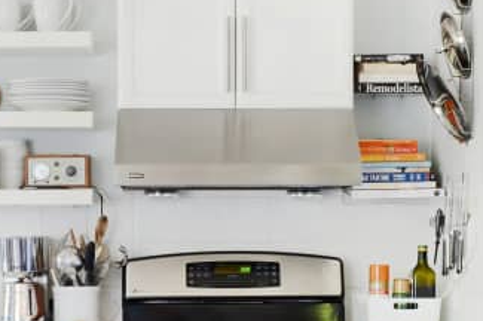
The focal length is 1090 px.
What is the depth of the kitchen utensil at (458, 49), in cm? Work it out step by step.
Opposite edges: (448, 11), (461, 79)
Real size ≈ 24.0 cm
Size in pixels = √((461 − 448)² + (79 − 11)²) = 69 px
Distance = focal length × real size ÷ size in pixels = 1090 × 24.0 ÷ 69 = 379.1 cm
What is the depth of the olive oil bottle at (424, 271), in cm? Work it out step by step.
Opposite edges: (424, 245), (424, 297)
Real size ≈ 20.1 cm
Size in pixels = 297 − 245 = 52 px
Distance = focal length × real size ÷ size in pixels = 1090 × 20.1 ÷ 52 = 421.3 cm
